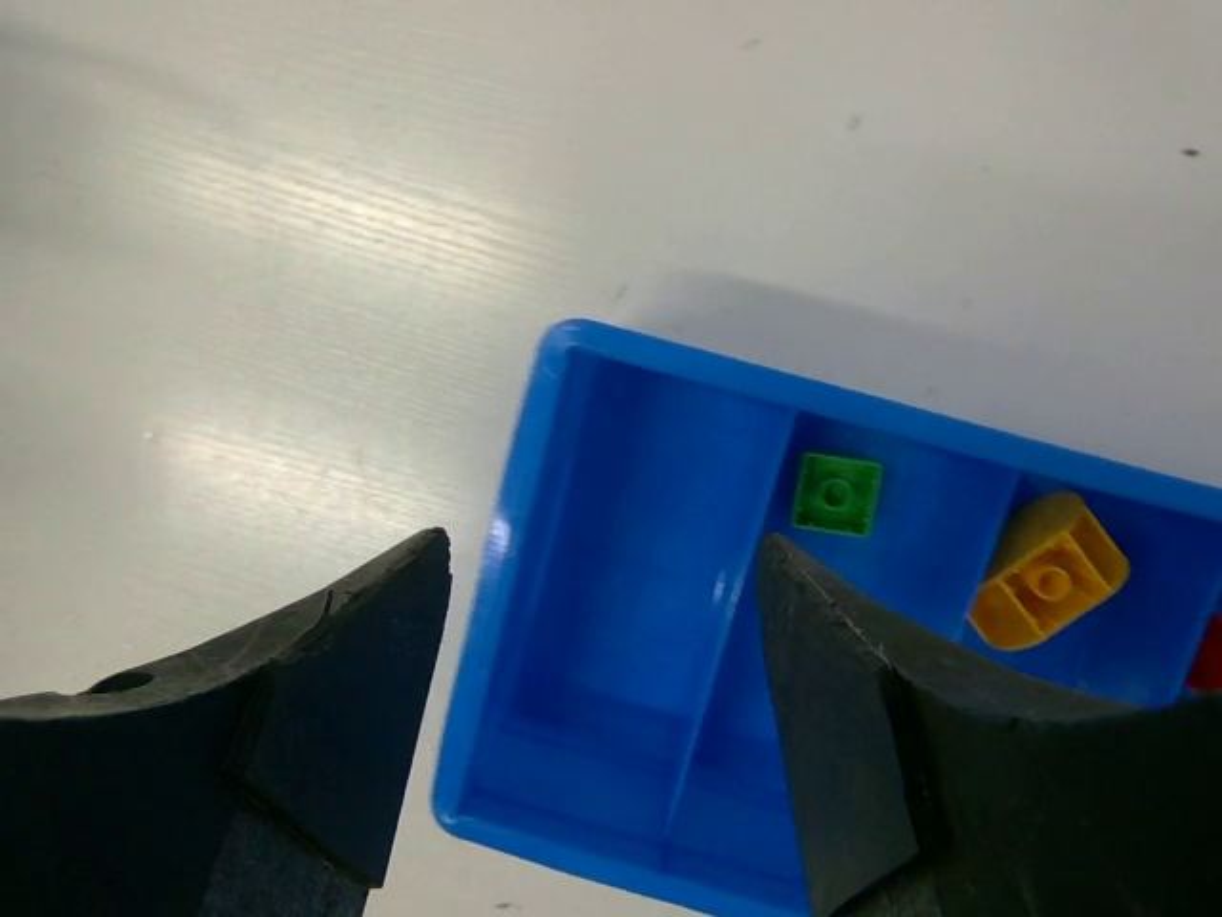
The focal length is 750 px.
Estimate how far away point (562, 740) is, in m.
0.344
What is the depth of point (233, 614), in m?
0.365
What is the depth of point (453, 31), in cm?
31.8
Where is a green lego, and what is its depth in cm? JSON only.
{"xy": [837, 493], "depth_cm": 31.2}
